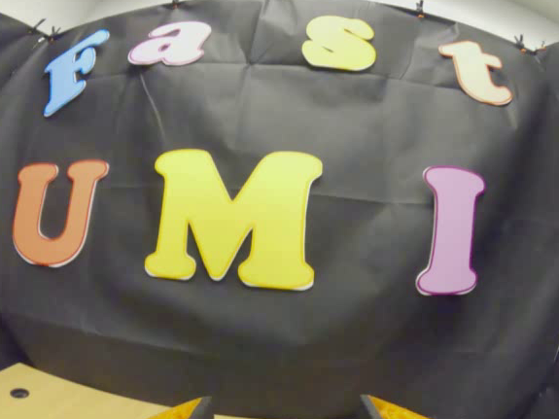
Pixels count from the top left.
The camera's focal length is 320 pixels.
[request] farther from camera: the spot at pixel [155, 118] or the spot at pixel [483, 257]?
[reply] The spot at pixel [155, 118]
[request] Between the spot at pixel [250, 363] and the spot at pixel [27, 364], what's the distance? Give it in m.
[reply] Roughly 0.661 m
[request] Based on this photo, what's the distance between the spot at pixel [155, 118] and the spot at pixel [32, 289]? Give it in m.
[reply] Roughly 0.565 m
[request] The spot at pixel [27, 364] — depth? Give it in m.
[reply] Roughly 0.552 m
